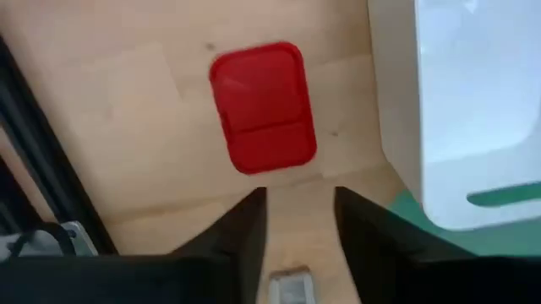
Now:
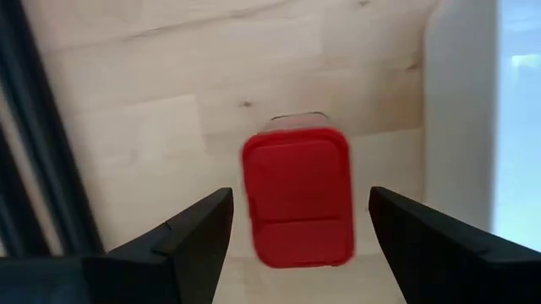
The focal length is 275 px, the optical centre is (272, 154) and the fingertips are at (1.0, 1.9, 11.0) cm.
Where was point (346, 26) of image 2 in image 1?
out of view
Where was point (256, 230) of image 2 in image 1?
[230, 142]
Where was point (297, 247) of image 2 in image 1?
[268, 151]
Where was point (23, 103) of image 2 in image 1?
out of view
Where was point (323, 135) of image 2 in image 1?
[279, 46]
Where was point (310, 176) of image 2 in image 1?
[272, 85]
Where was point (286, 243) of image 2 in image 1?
[257, 149]
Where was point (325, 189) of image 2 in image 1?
[285, 95]
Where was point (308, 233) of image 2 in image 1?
[275, 137]
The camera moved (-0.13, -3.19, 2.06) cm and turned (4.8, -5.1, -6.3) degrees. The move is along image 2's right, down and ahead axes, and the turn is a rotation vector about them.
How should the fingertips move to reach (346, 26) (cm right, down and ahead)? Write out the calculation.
Same point in image 1: out of view, so can't triangulate
Depth: about 17.6 cm
Right of the camera = (x - centre x) * depth / focal length = (346 - 272) * 17.6 / 275 = 4.7 cm
Down from the camera = (y - centre y) * depth / focal length = (26 - 154) * 17.6 / 275 = -8.2 cm
From the fingertips = (right, down, depth) - fingertips = (4.7, -8.2, 17.6) - (1.0, 1.9, 11.0) = (3.7, -10.1, 6.6) cm
Between the fingers? no
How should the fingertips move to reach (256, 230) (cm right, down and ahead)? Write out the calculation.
Same point in image 1: (230, 142)
Lens distortion: small
Without the rotation = (230, 142) rotated by (-4.8, 5.1, 6.3) degrees = (255, 162)
Parallax in y = 162 - 230 = -68 px
Pixels from centre = 162 - 154 = 8 px
Depth = (focal length * move down - pixels from centre * move ahead) / parallax = (275 * (-3.19) - 8 * 2.06) / (-68) = (-877.25 - 16.48) / (-68) = -893.73 / (-68) = 13.1 cm
Right of the camera = (x - centre x) * depth / focal length = (256 - 272) * 13.1 / 275 = -0.8 cm
Down from the camera = (y - centre y) * depth / focal length = (230 - 154) * 13.1 / 275 = 3.6 cm
From the fingertips = (right, down, depth) - fingertips = (-0.8, 3.6, 13.1) - (1.0, 1.9, 11.0) = (-1.8, 1.7, 2.1) cm
Between the fingers? no
